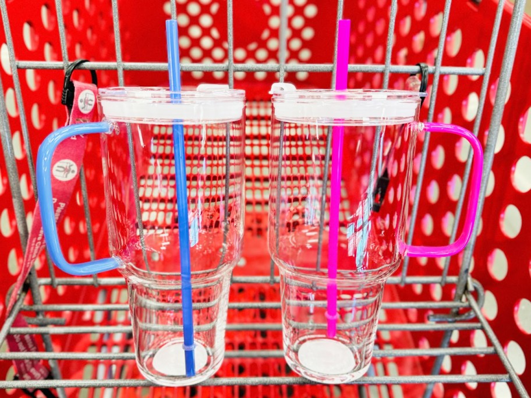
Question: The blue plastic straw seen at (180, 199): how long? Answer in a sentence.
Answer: The longest side of the blue plastic straw seen at (180, 199) is approximately 24.3 cm.

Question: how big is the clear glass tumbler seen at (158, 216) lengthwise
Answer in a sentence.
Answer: From one end to the other, the clear glass tumbler seen at (158, 216) is roughly 22.7 cm.

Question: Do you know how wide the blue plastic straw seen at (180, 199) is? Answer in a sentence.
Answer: The blue plastic straw seen at (180, 199) is roughly 0.6 cm across.

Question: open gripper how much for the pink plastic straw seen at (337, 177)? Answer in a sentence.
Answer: The estimated width of the pink plastic straw seen at (337, 177) is 0.7 cm.

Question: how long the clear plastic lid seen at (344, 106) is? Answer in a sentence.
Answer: Judging from the image, the clear plastic lid seen at (344, 106) is about 9.8 cm long.

